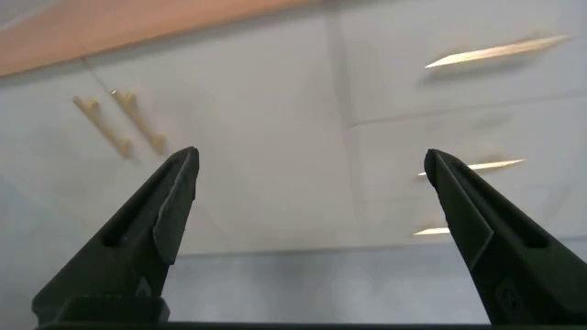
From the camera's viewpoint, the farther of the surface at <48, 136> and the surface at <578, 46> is the surface at <48, 136>.
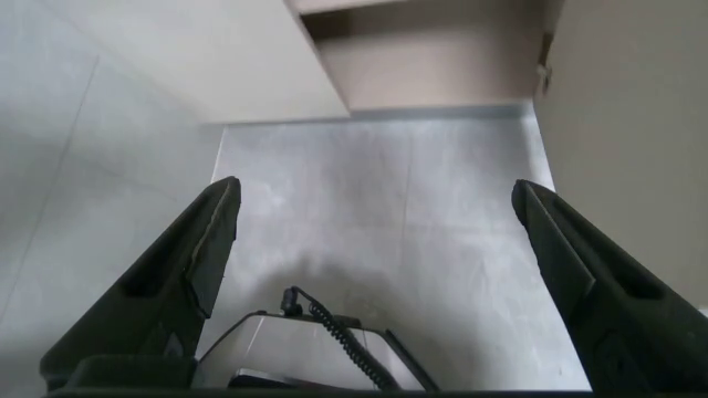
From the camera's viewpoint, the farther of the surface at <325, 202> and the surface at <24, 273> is the surface at <325, 202>.
